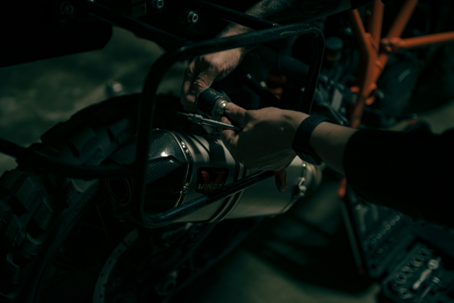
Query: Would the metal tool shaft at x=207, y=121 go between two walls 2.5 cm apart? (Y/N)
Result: Y
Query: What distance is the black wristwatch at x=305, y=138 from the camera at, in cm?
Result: About 98 cm from the camera.
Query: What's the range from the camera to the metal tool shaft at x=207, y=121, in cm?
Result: It's 104 cm away.
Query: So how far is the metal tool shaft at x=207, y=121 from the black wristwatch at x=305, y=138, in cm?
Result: Estimated: 17 cm.
